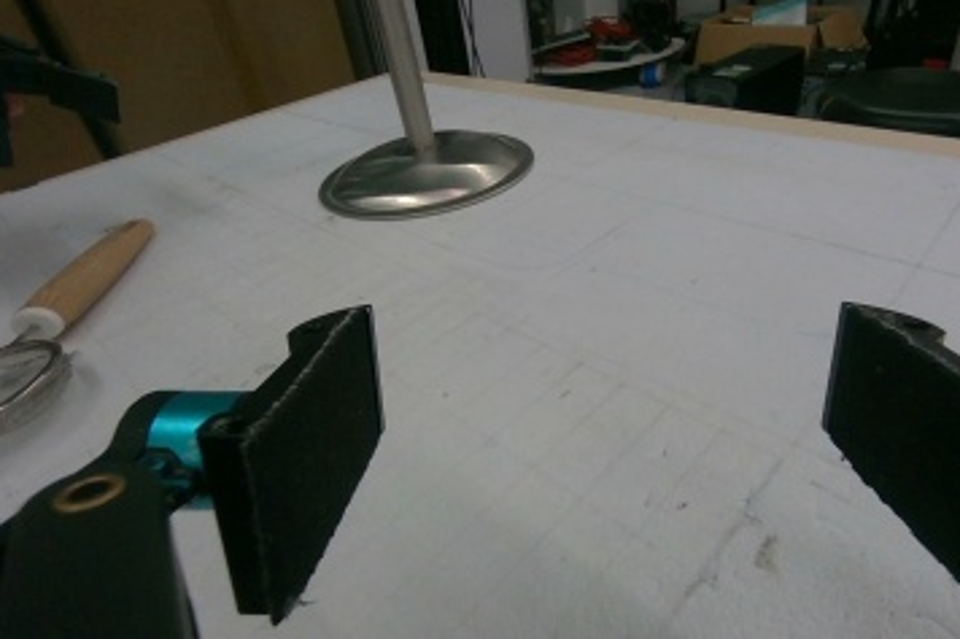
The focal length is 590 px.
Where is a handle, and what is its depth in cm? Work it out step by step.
Position in the image: (55, 308)
Edges: (70, 266), (101, 296)
Apparent size = sqrt((101 - 70)^2 + (296 - 266)^2) = 43 px
True size ≈ 2.2 cm
Distance from the camera = focal length * true size / apparent size = 590 * 2.2 / 43 = 30.2 cm
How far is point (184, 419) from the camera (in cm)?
7.4
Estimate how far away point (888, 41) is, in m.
2.194
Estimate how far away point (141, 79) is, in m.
1.558
